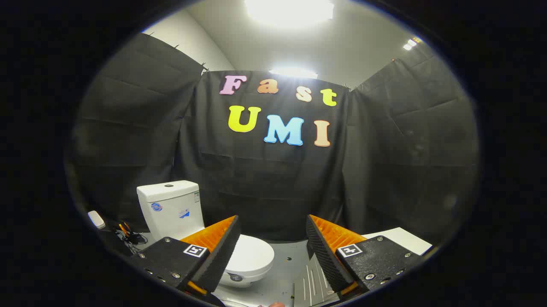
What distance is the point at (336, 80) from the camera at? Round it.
Approximately 90 inches.

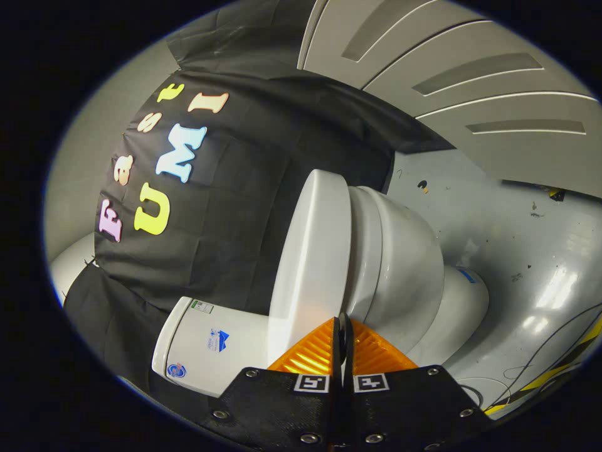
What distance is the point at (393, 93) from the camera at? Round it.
Approximately 9 inches.

